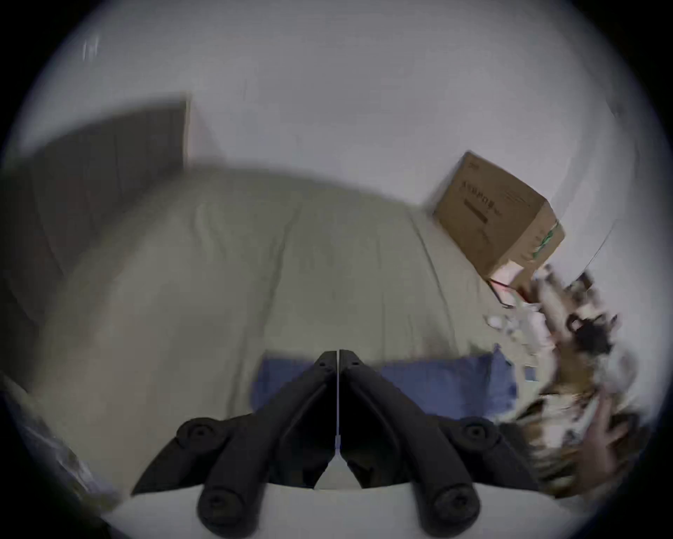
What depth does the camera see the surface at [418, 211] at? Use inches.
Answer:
39.5 inches
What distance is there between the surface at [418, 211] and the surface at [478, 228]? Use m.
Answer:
0.345 metres
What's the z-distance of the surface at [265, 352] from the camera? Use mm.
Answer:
271 millimetres
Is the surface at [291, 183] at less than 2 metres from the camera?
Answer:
yes
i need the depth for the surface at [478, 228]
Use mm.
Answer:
857 millimetres
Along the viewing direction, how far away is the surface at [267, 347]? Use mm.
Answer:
278 millimetres
